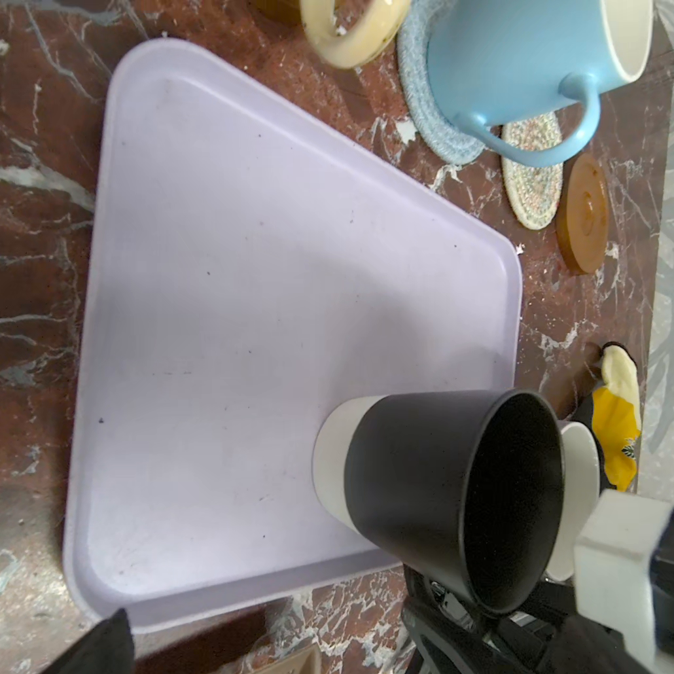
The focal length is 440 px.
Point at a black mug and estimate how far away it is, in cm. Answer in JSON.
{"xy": [439, 470], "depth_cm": 17.5}
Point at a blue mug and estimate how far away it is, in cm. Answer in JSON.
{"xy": [522, 58], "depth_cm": 23.6}
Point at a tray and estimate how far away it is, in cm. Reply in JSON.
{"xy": [295, 284], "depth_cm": 22.8}
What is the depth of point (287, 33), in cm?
22.1
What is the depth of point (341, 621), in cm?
26.8
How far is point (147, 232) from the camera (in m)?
0.178
